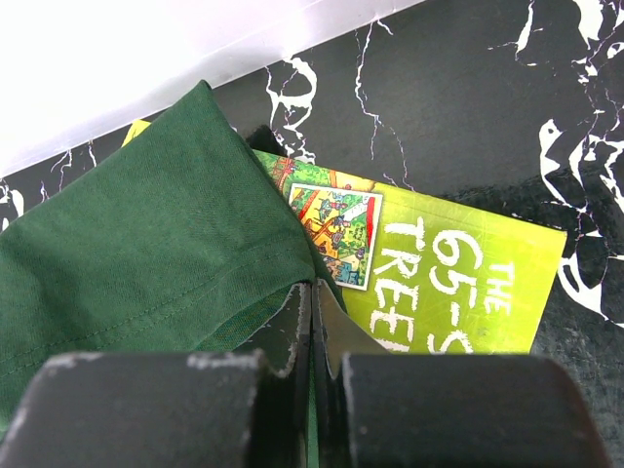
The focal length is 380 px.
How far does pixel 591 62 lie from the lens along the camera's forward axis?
0.492 feet

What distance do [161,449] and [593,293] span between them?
0.554ft

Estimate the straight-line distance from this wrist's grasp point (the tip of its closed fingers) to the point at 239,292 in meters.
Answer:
0.029

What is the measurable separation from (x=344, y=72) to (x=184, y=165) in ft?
0.283

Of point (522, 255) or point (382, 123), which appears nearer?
point (522, 255)

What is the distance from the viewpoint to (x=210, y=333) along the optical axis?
0.161 meters

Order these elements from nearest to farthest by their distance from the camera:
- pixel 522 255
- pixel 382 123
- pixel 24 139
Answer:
pixel 522 255 → pixel 382 123 → pixel 24 139

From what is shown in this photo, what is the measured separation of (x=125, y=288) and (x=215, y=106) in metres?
0.093

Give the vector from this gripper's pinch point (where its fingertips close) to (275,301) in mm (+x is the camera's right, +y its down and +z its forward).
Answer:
(-15, 7, 7)

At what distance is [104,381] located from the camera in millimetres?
33

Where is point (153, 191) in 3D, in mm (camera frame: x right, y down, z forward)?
(-73, -21, 171)

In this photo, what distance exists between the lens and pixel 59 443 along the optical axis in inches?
1.17

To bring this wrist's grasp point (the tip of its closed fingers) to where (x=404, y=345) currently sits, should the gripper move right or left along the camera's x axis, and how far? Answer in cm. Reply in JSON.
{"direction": "right", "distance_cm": 3.5}

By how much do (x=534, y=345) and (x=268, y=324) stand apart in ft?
0.382

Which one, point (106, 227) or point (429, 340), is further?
point (106, 227)

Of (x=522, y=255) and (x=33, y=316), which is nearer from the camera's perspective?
(x=522, y=255)

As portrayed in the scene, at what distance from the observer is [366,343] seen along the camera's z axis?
86 millimetres

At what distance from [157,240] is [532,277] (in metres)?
0.152

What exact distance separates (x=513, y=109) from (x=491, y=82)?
15 mm

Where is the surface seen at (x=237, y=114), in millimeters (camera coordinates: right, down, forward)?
(-41, -64, 198)

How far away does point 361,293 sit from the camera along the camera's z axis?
15.0 centimetres

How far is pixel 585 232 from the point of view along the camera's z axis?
0.489 ft

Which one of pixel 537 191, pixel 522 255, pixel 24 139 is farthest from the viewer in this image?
pixel 24 139

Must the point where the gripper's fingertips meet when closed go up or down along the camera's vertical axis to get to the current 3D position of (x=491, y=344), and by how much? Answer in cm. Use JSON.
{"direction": "down", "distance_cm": 1.8}

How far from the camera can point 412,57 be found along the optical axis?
0.171 metres

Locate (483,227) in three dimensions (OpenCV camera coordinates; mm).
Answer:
(60, -4, 137)

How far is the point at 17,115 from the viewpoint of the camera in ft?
0.615
